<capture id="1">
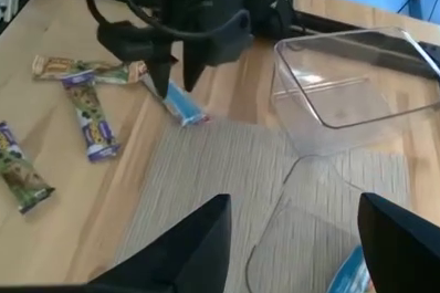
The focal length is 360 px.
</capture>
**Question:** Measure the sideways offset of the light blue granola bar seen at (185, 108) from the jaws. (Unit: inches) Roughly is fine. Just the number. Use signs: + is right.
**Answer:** -5

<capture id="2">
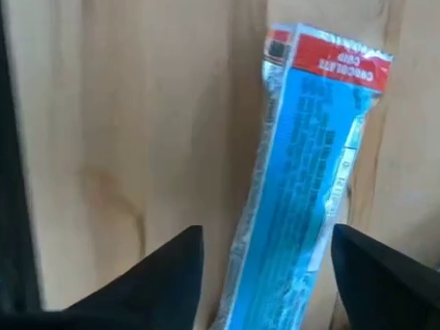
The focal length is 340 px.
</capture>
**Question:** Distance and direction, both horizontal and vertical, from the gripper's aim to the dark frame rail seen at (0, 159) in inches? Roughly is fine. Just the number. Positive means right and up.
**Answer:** -4, 1

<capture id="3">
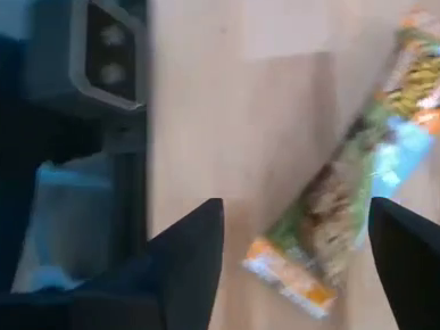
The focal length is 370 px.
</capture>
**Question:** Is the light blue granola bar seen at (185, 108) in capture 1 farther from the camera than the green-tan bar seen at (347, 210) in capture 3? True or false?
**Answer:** true

